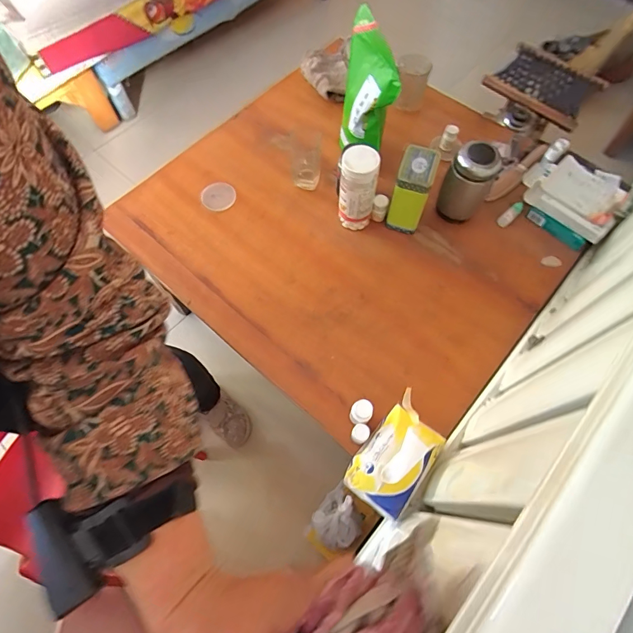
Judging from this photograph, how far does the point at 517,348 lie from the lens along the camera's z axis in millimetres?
703

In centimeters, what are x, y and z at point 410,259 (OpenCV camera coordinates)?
(18.1, -11.1, 76.9)

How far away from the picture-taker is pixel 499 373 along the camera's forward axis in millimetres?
678

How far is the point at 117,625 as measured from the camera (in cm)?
84.7

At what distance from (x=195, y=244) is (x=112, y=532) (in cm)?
60.6

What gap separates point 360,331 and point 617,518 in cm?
53.1

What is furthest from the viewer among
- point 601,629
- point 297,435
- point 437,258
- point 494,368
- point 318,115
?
point 297,435

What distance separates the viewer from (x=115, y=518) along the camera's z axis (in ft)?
0.801

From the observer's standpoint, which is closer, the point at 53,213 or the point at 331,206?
the point at 53,213

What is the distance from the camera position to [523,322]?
2.376 ft

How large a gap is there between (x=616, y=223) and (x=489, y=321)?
30.7 centimetres

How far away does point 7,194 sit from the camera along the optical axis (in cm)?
17.6

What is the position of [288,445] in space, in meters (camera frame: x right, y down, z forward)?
(-0.101, 0.468, 1.446)

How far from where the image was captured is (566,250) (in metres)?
0.766

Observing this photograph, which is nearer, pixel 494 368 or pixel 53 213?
pixel 53 213

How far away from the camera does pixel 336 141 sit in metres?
0.902

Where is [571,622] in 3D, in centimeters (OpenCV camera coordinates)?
(12.2, 14.6, 19.0)

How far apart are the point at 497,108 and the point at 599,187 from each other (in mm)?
652

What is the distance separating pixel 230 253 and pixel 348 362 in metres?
0.309

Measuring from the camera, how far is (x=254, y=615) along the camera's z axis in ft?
0.790

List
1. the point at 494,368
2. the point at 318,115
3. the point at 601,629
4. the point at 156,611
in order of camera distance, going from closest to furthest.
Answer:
1. the point at 601,629
2. the point at 156,611
3. the point at 494,368
4. the point at 318,115

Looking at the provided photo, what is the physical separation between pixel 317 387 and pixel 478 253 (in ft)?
1.341

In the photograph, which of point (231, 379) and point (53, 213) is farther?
point (231, 379)
